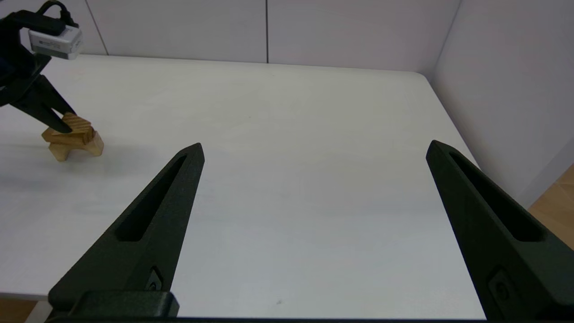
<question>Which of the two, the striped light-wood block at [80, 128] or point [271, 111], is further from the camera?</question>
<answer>point [271, 111]</answer>
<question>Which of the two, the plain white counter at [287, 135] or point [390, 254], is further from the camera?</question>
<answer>plain white counter at [287, 135]</answer>
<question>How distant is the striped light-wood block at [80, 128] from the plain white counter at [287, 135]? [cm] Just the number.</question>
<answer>29.2</answer>
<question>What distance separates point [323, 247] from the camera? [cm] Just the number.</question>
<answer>31.7</answer>
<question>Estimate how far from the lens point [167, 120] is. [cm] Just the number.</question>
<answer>49.7</answer>
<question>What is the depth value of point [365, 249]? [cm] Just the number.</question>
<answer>31.6</answer>
